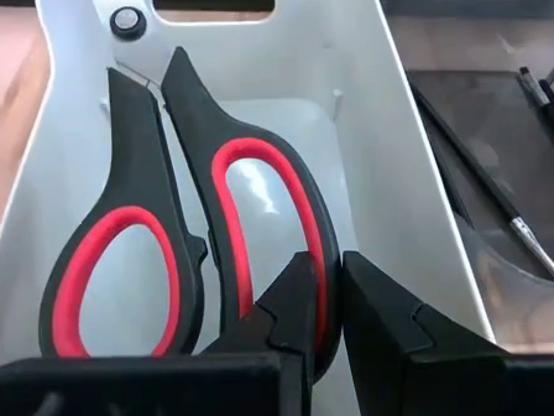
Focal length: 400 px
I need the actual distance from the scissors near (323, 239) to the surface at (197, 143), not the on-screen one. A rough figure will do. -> 4 cm.
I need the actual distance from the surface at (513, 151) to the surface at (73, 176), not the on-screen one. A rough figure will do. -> 23 cm.
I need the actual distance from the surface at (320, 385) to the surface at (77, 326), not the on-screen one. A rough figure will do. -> 9 cm.
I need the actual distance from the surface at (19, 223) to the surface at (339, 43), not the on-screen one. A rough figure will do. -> 15 cm.
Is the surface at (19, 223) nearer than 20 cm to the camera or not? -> Yes.
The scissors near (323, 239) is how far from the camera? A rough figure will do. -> 10 cm.
